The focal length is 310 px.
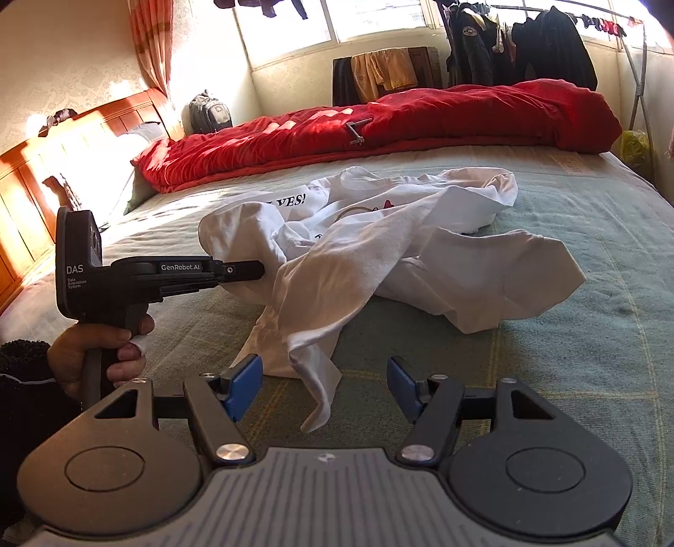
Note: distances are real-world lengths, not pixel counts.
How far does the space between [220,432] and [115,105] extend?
1.805 m

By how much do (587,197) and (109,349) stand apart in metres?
0.668

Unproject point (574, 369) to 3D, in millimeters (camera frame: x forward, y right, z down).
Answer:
(182, 193, 62)

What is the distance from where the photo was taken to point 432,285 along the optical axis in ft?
0.792

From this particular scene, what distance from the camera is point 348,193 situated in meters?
0.506

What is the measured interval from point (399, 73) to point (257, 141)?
1.114 m

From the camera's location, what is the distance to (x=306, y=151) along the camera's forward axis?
853 mm

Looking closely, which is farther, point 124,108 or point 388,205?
point 124,108

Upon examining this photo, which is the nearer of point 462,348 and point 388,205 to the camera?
point 462,348

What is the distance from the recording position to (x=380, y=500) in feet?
0.140

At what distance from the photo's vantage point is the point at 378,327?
27.2 centimetres

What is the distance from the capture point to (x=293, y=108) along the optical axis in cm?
237.5

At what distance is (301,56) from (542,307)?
2.704m

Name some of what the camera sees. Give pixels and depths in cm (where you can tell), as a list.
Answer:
- green bed cover (598, 337)
- red quilt (421, 126): 70.4 cm

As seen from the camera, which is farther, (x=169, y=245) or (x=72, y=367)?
(x=169, y=245)

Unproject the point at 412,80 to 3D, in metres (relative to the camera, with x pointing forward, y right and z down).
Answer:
(1.443, 0.486, -1.183)

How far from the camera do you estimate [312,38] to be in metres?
1.939

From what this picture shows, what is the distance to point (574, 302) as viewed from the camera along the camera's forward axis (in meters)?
0.230
